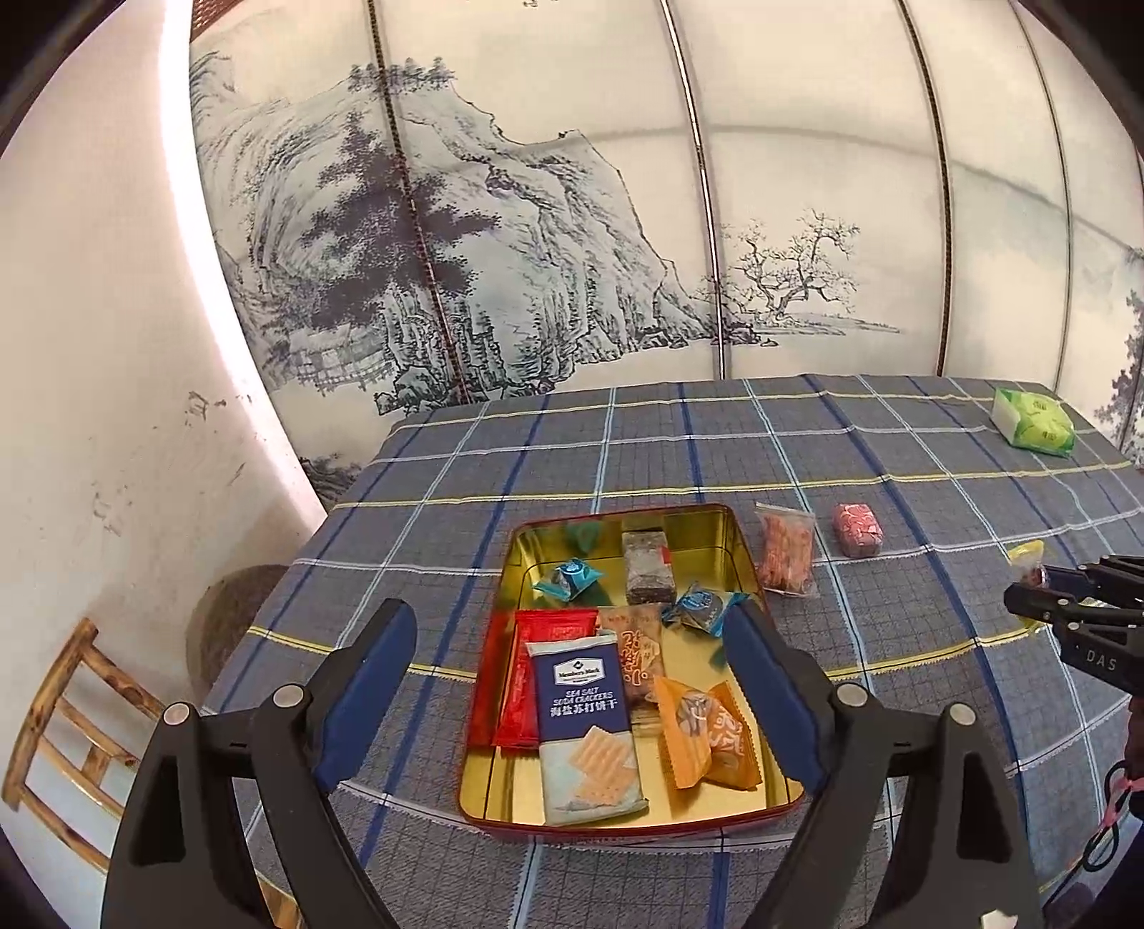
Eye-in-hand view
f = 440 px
(1) If the arm adds an item to the left end of the row formed by the brown bar and the pink packet at (862,529), which one does it go next to, the brown bar or the pink packet at (862,529)?
(A) the brown bar
(B) the pink packet
Solution: A
(2) Towing the orange packet at (699,737) and the brown bar away from the lens together, is the orange packet at (699,737) the trailing one?
(A) no
(B) yes
Solution: B
(3) Looking through the camera, which side of the pink packet at (862,529) does the red packet at (533,679) not sit on, left or right?
(A) right
(B) left
Solution: A
(4) Suppose a laser rangefinder on the camera measures both. Which reflection returns sooner, the brown bar or the orange packet at (699,737)?
(A) the orange packet
(B) the brown bar
Solution: A
